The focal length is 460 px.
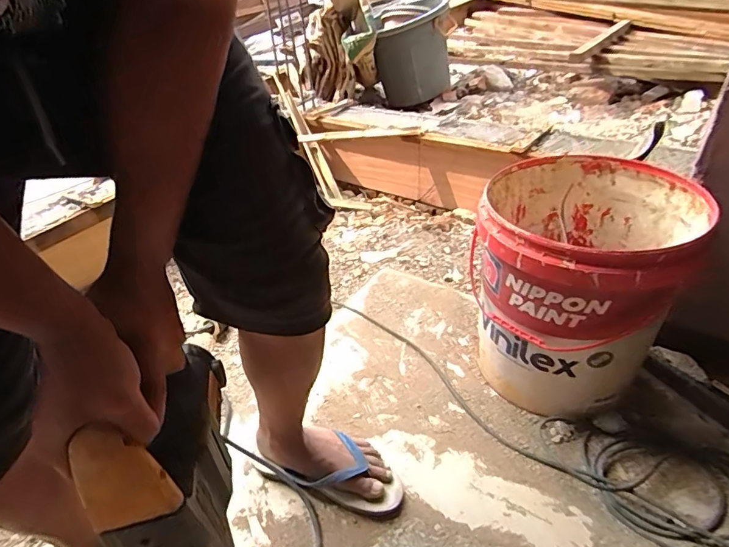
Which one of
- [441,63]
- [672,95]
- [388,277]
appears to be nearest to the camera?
[388,277]

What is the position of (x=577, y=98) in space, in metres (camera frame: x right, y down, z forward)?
(0.869, -0.723, 2.041)

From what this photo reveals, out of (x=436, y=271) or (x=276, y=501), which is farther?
(x=436, y=271)

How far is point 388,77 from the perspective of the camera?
219.6cm

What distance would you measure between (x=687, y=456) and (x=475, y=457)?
13.30 inches

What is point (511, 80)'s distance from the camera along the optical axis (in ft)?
7.348

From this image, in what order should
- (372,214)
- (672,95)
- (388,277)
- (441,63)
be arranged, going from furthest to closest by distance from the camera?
(441,63)
(672,95)
(372,214)
(388,277)

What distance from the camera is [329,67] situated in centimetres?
201.5

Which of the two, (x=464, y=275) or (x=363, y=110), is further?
(x=363, y=110)

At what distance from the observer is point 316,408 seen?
3.009ft

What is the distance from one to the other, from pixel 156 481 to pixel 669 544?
744 millimetres

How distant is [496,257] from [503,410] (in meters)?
0.319

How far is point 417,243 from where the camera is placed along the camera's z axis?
56.72 inches

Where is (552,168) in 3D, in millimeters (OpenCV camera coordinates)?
(344, -196, 912)

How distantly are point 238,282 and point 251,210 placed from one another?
7.3 cm

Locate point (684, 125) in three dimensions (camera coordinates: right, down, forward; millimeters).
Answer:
(1035, -484, 1657)

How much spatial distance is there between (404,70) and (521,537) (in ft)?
6.327

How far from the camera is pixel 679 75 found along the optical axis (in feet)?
5.906

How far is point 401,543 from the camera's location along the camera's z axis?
715 millimetres

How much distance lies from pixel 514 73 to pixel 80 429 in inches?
94.56

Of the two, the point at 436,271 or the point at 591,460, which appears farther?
the point at 436,271

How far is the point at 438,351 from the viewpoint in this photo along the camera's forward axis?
3.366 feet

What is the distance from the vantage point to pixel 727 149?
39.14 inches
